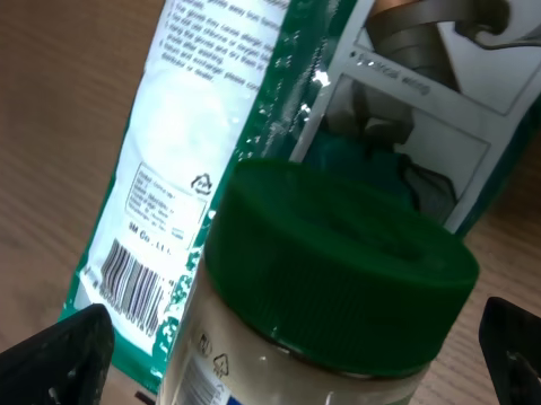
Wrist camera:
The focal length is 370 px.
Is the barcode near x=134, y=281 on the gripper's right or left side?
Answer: Left.
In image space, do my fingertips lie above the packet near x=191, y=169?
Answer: No.
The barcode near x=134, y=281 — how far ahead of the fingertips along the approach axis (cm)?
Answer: 6 cm.
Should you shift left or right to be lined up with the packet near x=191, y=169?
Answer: Left.
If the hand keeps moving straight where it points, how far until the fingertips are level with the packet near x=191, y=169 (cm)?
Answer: 6 cm.
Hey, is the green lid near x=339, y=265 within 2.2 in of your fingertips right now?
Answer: Yes.
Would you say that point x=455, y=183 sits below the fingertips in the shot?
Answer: No.
